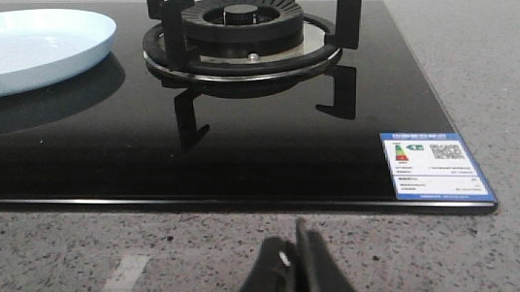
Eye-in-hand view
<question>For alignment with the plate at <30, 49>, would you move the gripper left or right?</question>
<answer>left</answer>
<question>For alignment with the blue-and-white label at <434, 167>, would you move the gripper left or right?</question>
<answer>right</answer>
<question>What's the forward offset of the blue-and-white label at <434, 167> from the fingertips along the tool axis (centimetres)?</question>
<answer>13.6</answer>
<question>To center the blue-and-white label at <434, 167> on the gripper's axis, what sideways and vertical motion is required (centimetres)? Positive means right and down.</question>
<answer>(7.5, 3.1)</answer>
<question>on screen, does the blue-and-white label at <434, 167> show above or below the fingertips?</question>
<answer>above</answer>
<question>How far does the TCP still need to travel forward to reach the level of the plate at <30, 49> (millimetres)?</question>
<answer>324</answer>
